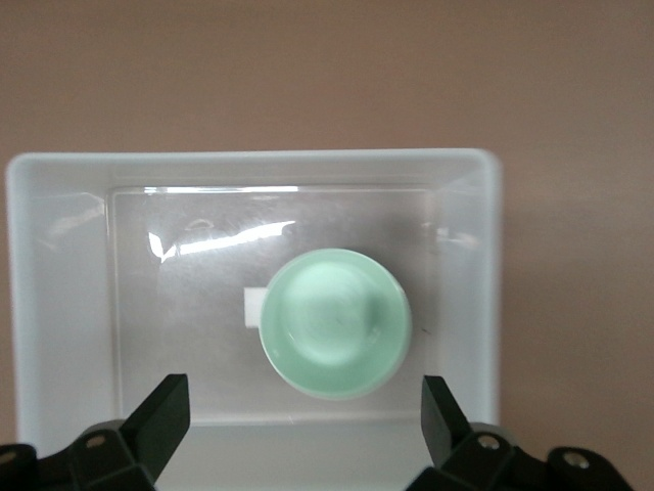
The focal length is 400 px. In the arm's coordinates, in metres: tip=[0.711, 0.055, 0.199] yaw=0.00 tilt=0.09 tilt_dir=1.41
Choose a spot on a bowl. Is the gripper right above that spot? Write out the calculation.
Bowl: at (335, 323)
Going straight down, the gripper lands at: (316, 318)
Error right in the picture ≈ 0.018 m
Error up in the picture ≈ -0.005 m
Picture right, in the arm's axes = (cos(yaw), sin(yaw)) = (cos(0.00), sin(0.00)) = (1.000, 0.000)
Picture up, in the arm's axes = (-sin(yaw), cos(yaw)) = (0.000, 1.000)
Move = error right * picture right + error up * picture up = 0.018 * (1.000, 0.000) + (-0.005) * (0.000, 1.000) = (0.018, -0.005) m
Goal = tip + move = (0.711, 0.055) + (0.018, -0.005) = (0.729, 0.050) m
Distance to move = sqrt(0.018^2 + (-0.005)^2) = 0.019 m
Lined up (within 0.02 m)? 0.019 < 0.02, so yes
